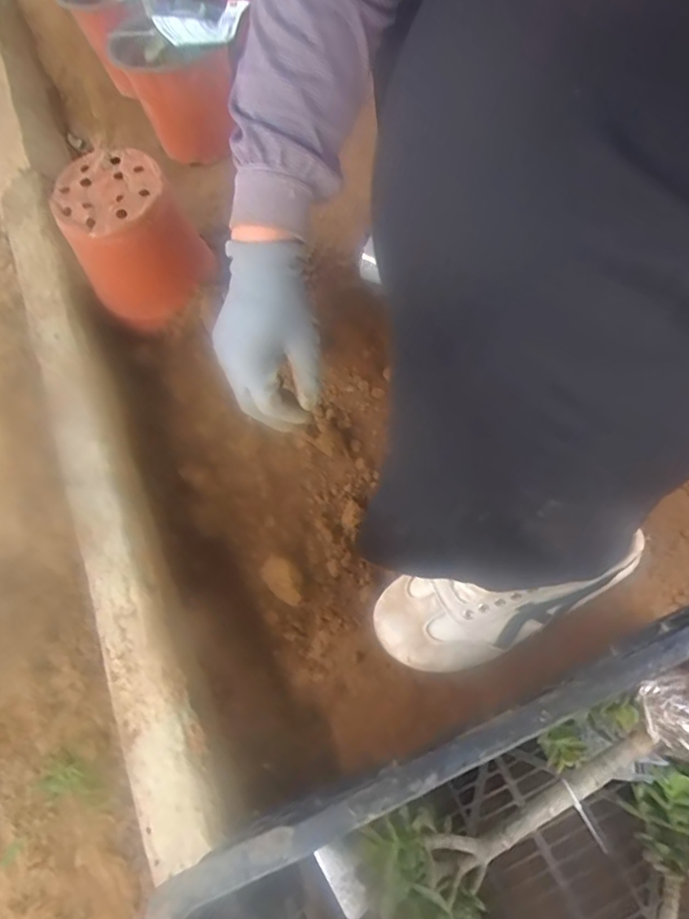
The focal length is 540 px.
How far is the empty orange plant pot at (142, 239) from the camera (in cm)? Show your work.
Opposite edges: (79, 157), (176, 316)
Physical size ≈ 21.3 cm
Apparent size = √((176 − 79)² + (316 − 157)²) = 186 px
Depth = focal length × physical size ÷ apparent size = 540 × 21.3 ÷ 186 = 61.8 cm
